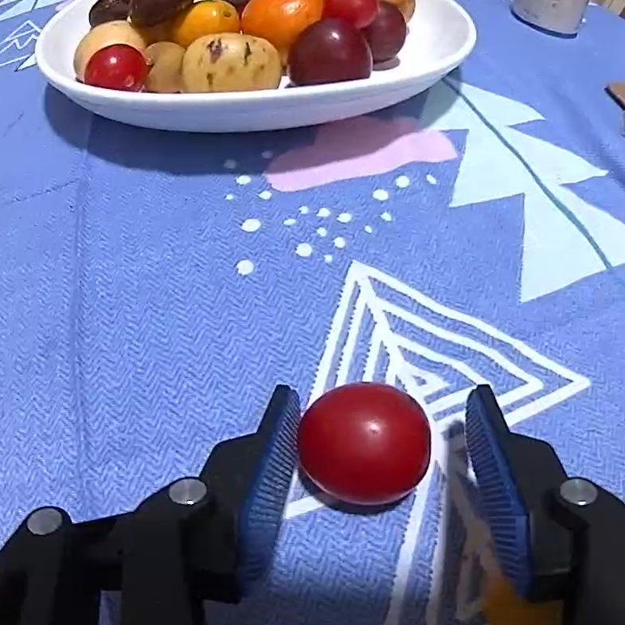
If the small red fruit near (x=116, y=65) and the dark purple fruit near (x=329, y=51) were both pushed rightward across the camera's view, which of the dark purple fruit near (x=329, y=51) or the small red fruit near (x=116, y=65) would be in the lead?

the dark purple fruit

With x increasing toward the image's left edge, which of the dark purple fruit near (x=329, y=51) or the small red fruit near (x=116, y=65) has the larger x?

the small red fruit

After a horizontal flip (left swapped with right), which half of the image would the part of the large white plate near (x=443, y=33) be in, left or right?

left

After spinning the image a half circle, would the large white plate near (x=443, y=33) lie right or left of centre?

left

